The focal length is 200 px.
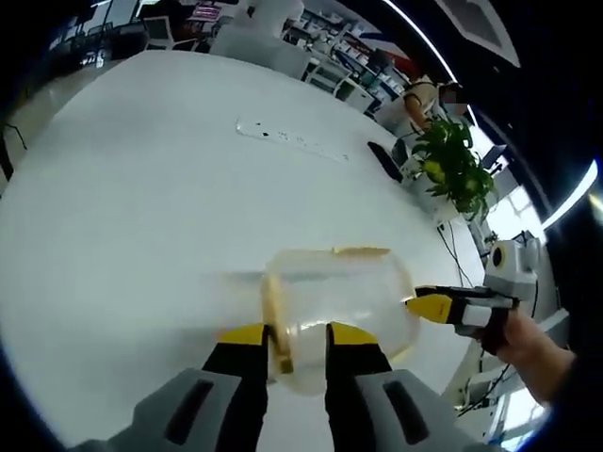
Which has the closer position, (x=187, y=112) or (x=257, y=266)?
(x=257, y=266)

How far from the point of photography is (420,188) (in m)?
0.577

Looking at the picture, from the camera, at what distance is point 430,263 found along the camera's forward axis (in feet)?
1.396

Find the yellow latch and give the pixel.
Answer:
(274, 315)

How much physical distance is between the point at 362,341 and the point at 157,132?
336mm

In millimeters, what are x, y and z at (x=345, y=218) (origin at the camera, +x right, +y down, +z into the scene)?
(76, -23, 316)

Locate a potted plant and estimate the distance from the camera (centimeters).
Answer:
[450,162], 44.8 centimeters

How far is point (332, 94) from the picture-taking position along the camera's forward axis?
8.270ft

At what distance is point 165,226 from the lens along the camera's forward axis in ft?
0.550

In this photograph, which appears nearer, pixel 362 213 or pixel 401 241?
pixel 362 213

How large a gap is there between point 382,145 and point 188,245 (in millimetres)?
815

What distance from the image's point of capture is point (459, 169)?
17.17 inches

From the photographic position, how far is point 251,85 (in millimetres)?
431

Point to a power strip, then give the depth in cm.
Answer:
(290, 141), 35.5 cm

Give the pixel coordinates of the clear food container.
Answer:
(341, 306)

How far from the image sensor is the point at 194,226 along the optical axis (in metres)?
0.185

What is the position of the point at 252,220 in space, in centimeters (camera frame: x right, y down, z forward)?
(-5.2, -1.4, 22.6)

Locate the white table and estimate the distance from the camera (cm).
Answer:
(141,217), 15.6 cm

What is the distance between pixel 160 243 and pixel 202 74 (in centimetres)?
48.8

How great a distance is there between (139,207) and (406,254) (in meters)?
0.453

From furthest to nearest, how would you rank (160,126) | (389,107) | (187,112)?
1. (389,107)
2. (187,112)
3. (160,126)

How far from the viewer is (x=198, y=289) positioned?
0.521ft
